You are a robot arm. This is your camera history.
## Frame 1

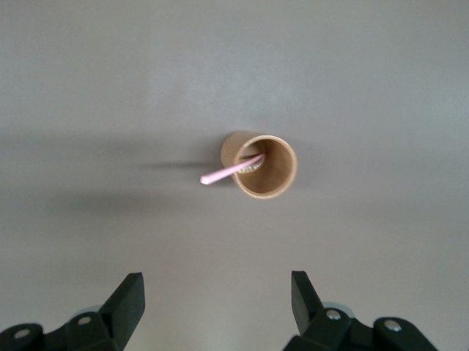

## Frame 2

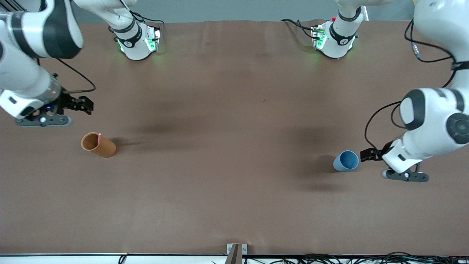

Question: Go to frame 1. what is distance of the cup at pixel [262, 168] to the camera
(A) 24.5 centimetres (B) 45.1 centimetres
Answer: B

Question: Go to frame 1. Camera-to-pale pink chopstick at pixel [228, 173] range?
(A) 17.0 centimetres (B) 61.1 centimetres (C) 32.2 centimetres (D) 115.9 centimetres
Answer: C

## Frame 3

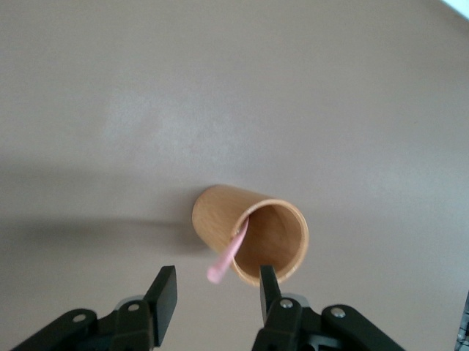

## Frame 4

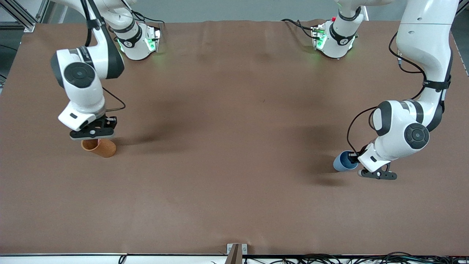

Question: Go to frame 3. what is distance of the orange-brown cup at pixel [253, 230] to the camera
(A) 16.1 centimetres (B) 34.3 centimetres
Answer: B

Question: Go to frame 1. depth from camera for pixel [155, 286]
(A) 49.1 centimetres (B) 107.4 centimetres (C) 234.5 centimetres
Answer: A

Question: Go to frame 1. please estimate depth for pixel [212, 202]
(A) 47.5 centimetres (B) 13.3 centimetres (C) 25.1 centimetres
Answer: A

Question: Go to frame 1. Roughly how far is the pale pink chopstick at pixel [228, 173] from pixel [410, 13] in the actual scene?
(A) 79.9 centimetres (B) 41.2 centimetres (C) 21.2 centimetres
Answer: B

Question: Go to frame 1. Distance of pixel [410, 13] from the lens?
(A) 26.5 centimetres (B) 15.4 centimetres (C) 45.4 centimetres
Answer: C

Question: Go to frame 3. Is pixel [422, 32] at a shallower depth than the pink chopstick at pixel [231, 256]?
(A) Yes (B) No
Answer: B

